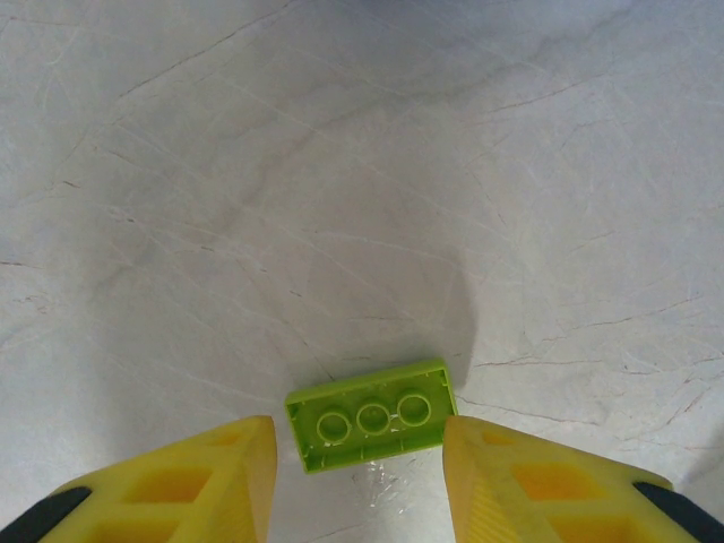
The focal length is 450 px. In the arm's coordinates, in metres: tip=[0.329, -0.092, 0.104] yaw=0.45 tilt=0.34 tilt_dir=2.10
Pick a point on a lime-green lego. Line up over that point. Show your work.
Lime-green lego: pixel (386, 413)
Spot straight below the gripper: (364, 337)
Offset right in the image ≈ 0.008 m
Offset up in the image ≈ -0.026 m
Image right, in the arm's axes = (cos(yaw), sin(yaw)) = (cos(0.45), sin(0.45)) = (0.900, 0.435)
Image up, in the arm's axes = (-sin(yaw), cos(yaw)) = (-0.435, 0.900)
Move = offset right · image right + offset up · image up = 0.008 · (0.900, 0.435) + (-0.026) · (-0.435, 0.900) = (0.019, -0.020) m
Target = tip + move = (0.329, -0.092) + (0.019, -0.020) = (0.348, -0.112) m
Length of the move = √(0.019² + (-0.020)²) = 0.028 m
Lined up before the move (within 0.02 m)? 0.028 ≥ 0.02, so no
